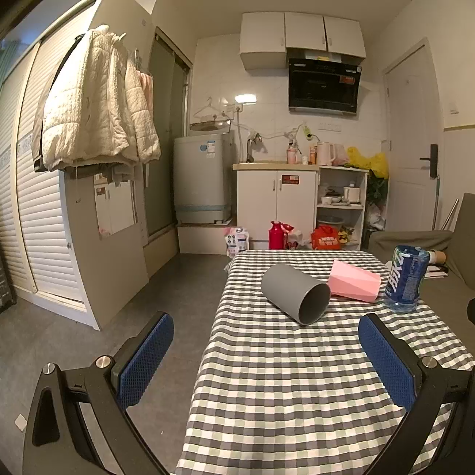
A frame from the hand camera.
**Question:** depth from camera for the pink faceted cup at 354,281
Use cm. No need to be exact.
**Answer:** Estimated at 37 centimeters.

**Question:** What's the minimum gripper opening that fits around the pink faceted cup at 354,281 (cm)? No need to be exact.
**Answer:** Probably around 6 centimeters.

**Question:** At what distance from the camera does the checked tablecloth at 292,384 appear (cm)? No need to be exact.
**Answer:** Around 22 centimeters.

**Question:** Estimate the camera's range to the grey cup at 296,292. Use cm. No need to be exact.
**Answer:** The grey cup at 296,292 sits about 32 centimeters away.

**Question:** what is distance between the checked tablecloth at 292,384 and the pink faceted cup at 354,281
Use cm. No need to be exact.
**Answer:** Approximately 22 centimeters.

